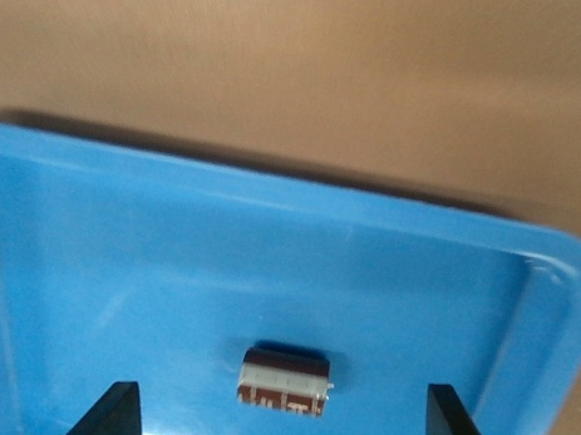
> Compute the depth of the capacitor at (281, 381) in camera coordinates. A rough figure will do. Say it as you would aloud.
two hundred fifty-four millimetres
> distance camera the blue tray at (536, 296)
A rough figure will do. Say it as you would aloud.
two hundred thirty millimetres
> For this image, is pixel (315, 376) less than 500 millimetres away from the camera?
yes
